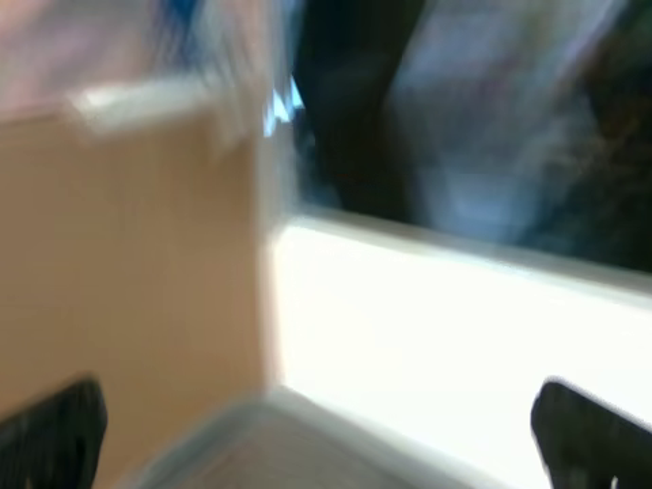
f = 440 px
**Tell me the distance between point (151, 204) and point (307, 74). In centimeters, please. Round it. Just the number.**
35

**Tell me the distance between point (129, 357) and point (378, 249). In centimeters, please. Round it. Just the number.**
40

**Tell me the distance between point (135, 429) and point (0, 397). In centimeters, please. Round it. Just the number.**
21

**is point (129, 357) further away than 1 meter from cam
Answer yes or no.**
no

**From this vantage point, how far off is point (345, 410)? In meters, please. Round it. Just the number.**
0.82

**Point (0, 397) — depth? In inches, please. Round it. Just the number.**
20

